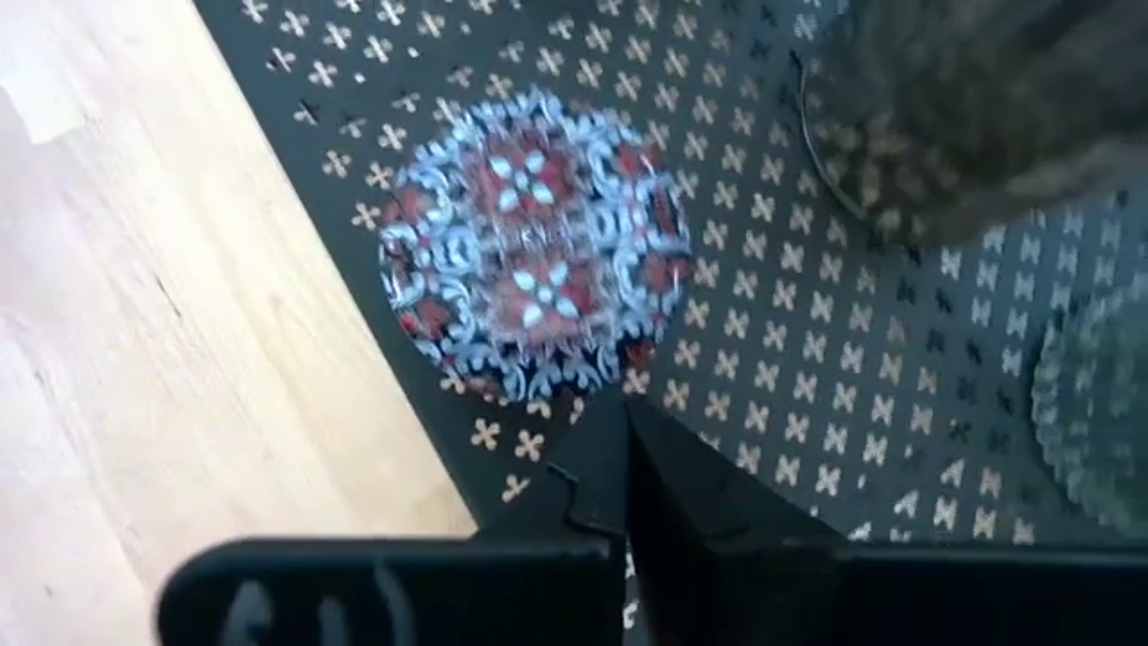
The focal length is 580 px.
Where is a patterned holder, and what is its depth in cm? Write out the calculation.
Position in the image: (535, 235)
Endpoints: (388, 289), (680, 206)
Size in the image = sqrt((680 - 388)^2 + (289 - 206)^2) = 304 px
Physical size: about 5.9 cm
Depth = focal length * physical size / size in the image = 580 * 5.9 / 304 = 11.3 cm
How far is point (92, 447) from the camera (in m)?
0.26
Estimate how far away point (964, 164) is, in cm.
12.3
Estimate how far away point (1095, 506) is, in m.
0.16
